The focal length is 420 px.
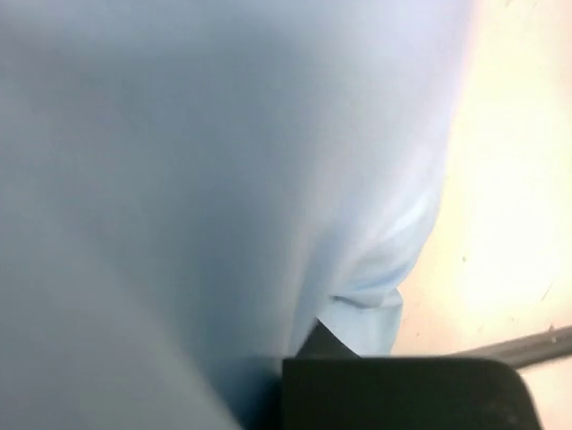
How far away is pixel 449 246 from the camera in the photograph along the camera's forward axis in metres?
0.36

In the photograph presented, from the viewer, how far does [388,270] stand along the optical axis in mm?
323

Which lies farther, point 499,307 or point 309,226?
point 499,307

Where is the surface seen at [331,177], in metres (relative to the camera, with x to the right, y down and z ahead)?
(0.031, -0.026, 0.292)

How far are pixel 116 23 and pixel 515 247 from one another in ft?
1.26

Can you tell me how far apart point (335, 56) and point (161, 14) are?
4.67 inches

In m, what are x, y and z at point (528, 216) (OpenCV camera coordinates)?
(0.238, 0.002, 0.406)

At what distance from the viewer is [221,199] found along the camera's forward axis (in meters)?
0.25

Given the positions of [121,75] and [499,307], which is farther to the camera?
[499,307]

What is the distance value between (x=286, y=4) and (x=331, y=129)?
8.5 centimetres

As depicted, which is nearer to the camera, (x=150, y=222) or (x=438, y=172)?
(x=150, y=222)

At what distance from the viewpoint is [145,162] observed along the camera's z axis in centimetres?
23.3

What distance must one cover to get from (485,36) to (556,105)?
0.12 m

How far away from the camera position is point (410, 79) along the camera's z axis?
329 millimetres

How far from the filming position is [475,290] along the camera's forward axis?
0.38 metres

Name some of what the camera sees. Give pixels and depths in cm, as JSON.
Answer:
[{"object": "pillowcase", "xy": [157, 182], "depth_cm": 23.5}]

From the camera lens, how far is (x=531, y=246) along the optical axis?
1.352 ft

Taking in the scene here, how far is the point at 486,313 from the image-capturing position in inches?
15.28
